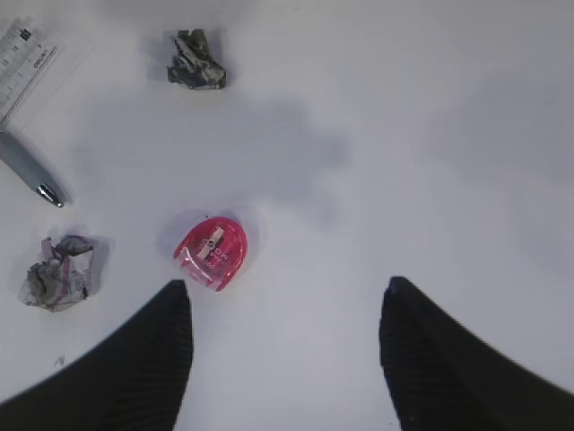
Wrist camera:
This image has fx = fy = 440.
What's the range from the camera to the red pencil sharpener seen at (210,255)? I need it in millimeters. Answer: 258
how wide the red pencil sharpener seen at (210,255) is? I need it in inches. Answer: 1.4
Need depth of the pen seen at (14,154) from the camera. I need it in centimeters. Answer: 26.1
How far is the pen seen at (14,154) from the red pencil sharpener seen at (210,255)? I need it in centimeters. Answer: 12.9
